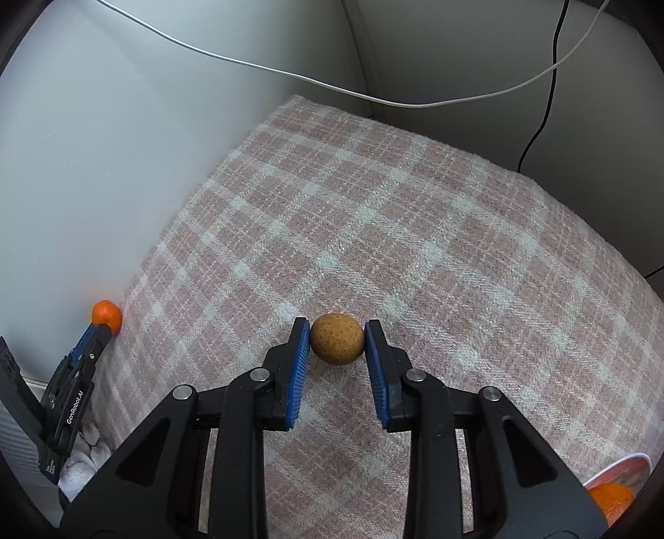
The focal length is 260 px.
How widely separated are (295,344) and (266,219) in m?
0.111

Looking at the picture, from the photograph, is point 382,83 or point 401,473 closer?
point 401,473

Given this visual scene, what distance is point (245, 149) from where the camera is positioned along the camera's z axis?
0.220 m

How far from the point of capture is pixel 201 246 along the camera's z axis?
0.621 ft

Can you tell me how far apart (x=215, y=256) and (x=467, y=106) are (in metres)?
0.296

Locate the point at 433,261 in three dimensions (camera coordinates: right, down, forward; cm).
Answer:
(5.5, 0.0, 13.5)

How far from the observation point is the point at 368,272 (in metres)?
0.144

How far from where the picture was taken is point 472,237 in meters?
0.132

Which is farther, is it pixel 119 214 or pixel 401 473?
pixel 119 214

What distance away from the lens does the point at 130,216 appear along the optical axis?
183mm

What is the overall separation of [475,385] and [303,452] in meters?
0.100

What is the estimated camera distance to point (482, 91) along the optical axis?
18.8 centimetres

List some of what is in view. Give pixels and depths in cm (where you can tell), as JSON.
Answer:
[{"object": "white cable", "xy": [308, 79]}, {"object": "black cable", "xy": [549, 103]}, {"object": "plate", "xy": [623, 471]}, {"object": "small brown speckled fruit", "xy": [336, 338], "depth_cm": 10.7}]

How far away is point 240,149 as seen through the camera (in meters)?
0.222

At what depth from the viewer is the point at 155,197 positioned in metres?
0.197

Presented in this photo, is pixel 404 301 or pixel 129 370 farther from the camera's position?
pixel 129 370

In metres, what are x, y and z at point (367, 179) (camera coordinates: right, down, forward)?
(0.023, -0.056, 0.168)

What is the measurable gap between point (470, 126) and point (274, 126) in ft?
0.722
